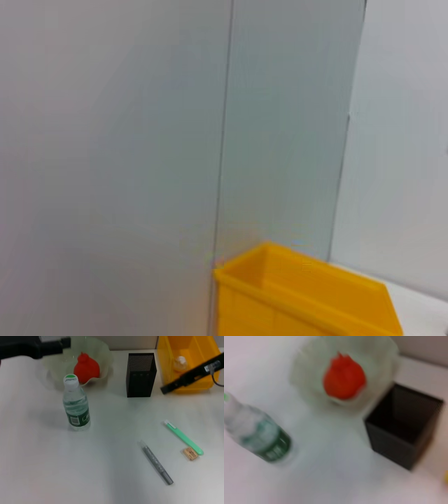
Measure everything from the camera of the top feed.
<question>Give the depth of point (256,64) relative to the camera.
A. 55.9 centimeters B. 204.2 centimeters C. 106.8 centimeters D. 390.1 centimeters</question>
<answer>A</answer>
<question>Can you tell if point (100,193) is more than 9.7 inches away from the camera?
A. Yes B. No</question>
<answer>A</answer>
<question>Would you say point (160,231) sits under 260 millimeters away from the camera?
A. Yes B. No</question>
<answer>B</answer>
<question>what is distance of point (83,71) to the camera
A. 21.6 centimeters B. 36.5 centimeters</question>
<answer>B</answer>
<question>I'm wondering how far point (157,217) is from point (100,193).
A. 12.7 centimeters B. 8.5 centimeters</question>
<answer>B</answer>
